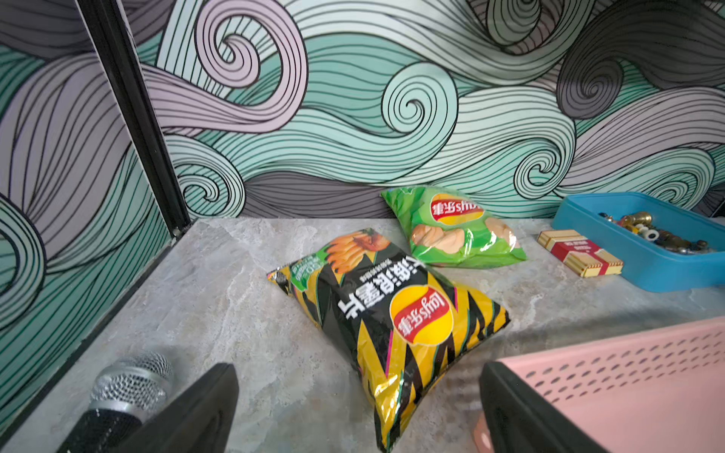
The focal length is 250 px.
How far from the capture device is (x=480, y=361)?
267 millimetres

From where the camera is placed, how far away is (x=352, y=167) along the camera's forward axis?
48.8 centimetres

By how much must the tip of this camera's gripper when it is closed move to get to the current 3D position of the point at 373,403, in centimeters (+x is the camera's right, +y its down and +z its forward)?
(1.2, 7.0, 9.4)

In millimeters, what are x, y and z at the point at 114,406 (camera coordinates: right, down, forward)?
(-169, 114, 176)

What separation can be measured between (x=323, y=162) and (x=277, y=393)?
0.358 meters

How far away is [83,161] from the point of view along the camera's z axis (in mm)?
319

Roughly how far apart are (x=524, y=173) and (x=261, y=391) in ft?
1.888

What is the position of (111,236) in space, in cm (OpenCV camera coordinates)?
(-34.9, 0.8, 35.9)

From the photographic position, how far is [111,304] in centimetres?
35.6

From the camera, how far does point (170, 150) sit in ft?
1.451

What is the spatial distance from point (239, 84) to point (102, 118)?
0.186 metres

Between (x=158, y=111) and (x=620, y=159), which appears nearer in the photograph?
(x=158, y=111)

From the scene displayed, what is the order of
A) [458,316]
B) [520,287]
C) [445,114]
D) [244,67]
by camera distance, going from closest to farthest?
1. [458,316]
2. [520,287]
3. [244,67]
4. [445,114]

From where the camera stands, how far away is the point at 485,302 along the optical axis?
252mm

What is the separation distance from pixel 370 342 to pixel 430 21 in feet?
1.436

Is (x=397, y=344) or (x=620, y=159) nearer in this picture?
(x=397, y=344)

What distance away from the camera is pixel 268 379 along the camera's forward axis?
0.243 metres

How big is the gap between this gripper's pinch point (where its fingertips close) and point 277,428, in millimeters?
170

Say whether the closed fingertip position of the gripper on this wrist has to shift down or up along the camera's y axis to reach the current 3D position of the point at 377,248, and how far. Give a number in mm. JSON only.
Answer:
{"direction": "up", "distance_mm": 30}

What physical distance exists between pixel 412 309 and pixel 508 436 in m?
0.155

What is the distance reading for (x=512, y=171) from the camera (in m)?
0.517

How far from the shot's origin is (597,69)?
1.443 ft

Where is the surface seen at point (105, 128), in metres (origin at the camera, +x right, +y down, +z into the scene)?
(-0.348, -0.132, 0.350)

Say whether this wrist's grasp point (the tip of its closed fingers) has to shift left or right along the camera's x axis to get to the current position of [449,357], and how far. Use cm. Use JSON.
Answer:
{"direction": "right", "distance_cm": 7.8}

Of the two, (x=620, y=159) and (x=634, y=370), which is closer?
(x=634, y=370)

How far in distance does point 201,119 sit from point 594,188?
0.791 metres

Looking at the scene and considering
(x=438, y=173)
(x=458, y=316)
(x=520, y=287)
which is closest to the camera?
(x=458, y=316)
